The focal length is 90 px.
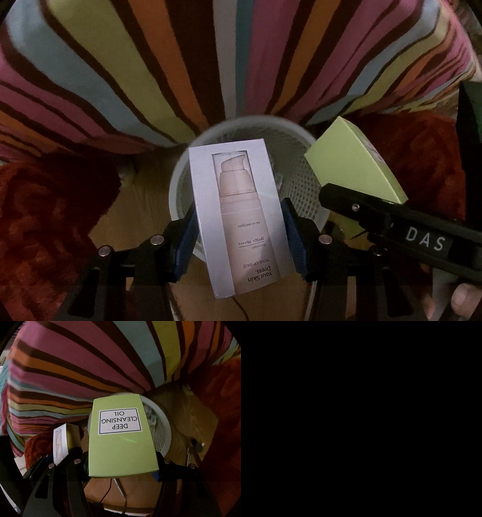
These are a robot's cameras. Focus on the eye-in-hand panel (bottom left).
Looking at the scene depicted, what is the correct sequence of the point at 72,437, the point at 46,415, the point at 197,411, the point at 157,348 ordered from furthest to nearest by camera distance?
the point at 197,411 → the point at 46,415 → the point at 72,437 → the point at 157,348

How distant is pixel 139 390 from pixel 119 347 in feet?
0.568

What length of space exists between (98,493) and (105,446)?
3.101ft

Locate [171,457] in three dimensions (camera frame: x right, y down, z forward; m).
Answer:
(0.275, 0.215, 0.436)

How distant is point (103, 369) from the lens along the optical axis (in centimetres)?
12.0

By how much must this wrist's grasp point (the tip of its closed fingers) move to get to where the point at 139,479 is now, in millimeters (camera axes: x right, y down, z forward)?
(111, 360, 388)

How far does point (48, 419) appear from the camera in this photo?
218 mm

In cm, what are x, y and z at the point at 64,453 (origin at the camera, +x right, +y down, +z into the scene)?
(-8.5, 5.0, 11.0)

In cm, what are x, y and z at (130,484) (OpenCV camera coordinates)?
(5.6, 46.3, 54.6)

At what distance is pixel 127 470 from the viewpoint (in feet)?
0.203

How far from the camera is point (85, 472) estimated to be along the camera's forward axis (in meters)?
0.065

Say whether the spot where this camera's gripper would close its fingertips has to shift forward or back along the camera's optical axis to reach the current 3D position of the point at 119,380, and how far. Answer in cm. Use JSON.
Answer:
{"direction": "forward", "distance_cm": 3.2}

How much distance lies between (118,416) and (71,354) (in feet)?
0.292

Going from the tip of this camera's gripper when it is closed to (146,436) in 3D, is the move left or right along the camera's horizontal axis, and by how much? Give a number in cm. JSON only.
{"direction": "right", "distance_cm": 2.0}

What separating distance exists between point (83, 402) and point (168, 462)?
206 millimetres

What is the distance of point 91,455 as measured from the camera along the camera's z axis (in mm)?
68

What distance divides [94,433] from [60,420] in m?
0.273

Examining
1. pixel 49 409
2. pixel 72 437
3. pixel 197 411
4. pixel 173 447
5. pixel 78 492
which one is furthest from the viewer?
pixel 173 447

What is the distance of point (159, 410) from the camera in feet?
0.663

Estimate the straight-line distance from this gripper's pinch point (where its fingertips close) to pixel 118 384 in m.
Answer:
0.118

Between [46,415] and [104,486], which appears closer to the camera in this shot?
[46,415]

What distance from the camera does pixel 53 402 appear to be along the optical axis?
152 mm

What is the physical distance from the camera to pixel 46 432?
10.58 inches

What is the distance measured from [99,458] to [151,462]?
0.132ft

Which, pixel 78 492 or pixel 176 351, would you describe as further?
pixel 176 351

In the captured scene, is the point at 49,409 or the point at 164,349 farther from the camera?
the point at 49,409

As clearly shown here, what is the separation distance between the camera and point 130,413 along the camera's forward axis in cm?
8.9
